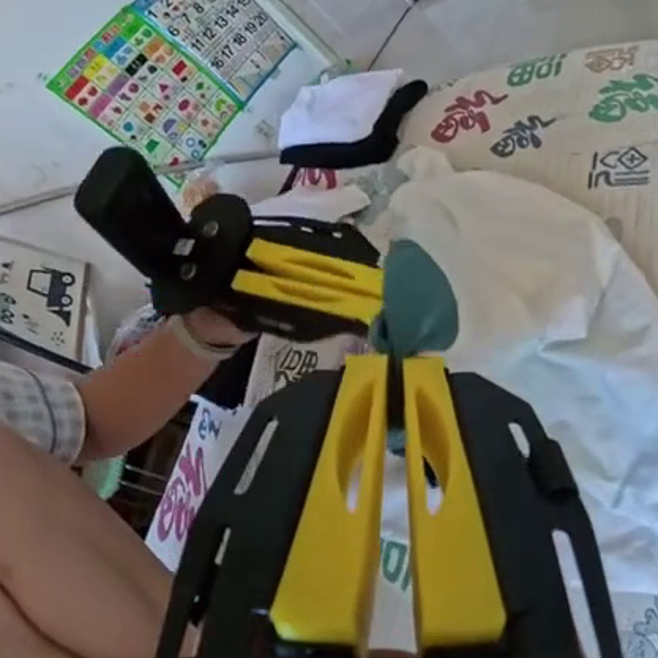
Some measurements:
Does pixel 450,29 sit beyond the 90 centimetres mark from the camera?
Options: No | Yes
Yes
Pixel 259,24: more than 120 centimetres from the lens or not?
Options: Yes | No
Yes
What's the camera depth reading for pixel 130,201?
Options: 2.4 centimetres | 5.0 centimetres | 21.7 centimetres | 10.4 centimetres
21.7 centimetres
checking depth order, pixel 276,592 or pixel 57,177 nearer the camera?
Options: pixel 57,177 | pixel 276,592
pixel 276,592
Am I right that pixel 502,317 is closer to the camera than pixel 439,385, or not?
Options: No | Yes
No
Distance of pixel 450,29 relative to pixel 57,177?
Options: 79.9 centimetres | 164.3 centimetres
164.3 centimetres
